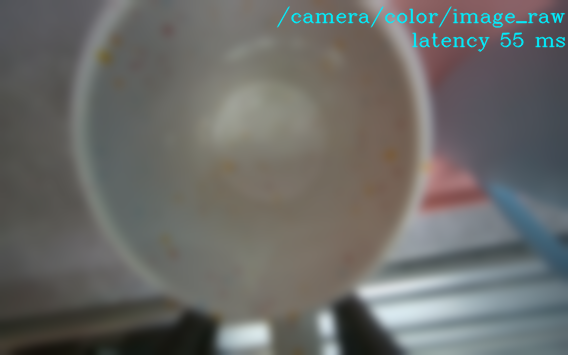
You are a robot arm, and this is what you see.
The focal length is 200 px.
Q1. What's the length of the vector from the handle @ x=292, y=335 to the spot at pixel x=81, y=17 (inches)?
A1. about 8.5 inches

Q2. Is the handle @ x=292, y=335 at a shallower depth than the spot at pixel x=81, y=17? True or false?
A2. true

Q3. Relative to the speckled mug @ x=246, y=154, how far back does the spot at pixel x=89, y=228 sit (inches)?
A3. about 1.1 inches

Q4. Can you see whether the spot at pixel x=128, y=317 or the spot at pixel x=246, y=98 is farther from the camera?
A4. the spot at pixel x=128, y=317

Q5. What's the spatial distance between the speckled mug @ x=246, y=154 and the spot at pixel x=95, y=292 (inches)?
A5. about 7.0 inches

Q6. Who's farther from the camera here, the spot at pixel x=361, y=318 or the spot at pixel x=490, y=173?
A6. the spot at pixel x=490, y=173

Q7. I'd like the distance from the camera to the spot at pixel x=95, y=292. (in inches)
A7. about 6.8 inches

